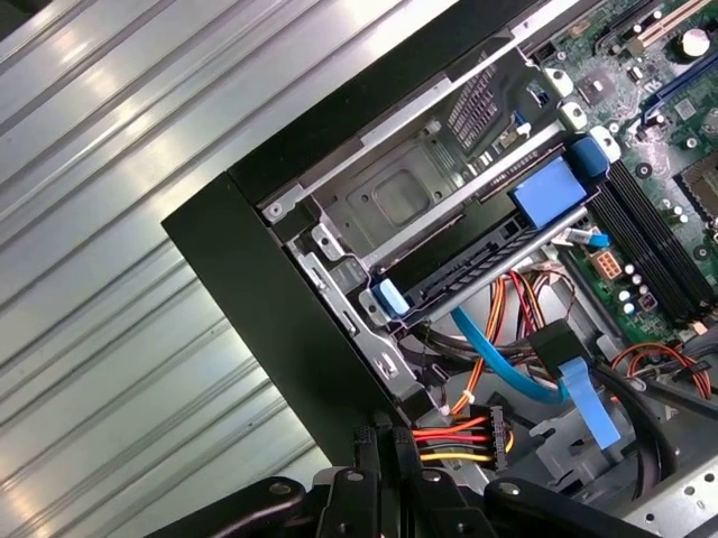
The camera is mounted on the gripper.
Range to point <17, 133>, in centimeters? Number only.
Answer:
36.3
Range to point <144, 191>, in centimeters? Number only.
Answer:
36.4
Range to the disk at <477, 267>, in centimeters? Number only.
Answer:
20.7
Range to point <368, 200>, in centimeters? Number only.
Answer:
35.1
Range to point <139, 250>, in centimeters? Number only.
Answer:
36.6
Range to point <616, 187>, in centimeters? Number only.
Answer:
32.5
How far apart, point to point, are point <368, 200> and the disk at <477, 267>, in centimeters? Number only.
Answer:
16.2
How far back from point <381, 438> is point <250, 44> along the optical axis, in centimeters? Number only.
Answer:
21.7
